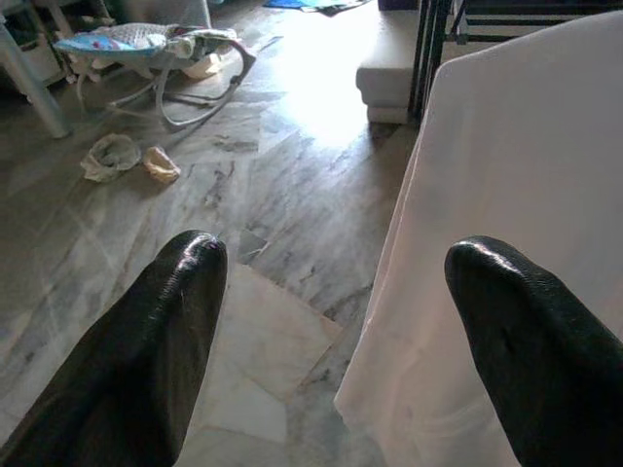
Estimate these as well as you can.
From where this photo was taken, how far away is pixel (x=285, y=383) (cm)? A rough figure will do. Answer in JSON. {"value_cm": 80}
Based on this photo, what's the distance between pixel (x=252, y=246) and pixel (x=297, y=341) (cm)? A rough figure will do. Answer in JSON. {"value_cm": 30}
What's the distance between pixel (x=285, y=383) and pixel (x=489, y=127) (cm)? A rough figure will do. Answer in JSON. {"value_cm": 70}
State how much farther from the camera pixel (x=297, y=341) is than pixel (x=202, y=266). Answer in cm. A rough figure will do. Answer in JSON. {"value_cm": 78}
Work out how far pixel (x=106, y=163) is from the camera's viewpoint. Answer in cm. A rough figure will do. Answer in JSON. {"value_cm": 135}
